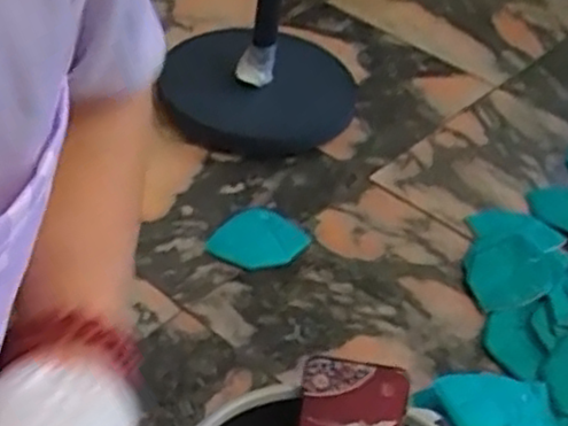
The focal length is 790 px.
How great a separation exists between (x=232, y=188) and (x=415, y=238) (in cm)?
27.6

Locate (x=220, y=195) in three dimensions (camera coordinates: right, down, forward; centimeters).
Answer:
(-9.6, -2.3, 117.5)

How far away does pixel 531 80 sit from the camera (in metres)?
1.498

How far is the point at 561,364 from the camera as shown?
98.3 cm

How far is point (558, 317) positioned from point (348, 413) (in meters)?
0.531

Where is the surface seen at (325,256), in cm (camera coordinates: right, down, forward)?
(5.4, 6.2, 108.8)

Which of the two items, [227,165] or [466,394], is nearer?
[466,394]

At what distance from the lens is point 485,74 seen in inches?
59.76

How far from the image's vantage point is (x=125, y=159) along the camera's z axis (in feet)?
1.185

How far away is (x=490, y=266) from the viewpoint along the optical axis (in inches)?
43.61

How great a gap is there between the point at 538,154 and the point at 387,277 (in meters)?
0.471

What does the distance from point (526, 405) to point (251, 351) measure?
322 mm

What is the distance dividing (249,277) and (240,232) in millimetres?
94

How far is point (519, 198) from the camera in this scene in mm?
1250

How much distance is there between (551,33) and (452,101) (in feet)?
1.030

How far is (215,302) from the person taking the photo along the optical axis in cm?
102.1

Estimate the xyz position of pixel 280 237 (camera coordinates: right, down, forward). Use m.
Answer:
(-0.007, 0.036, 1.117)

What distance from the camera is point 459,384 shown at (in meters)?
0.935

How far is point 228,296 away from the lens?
3.359ft
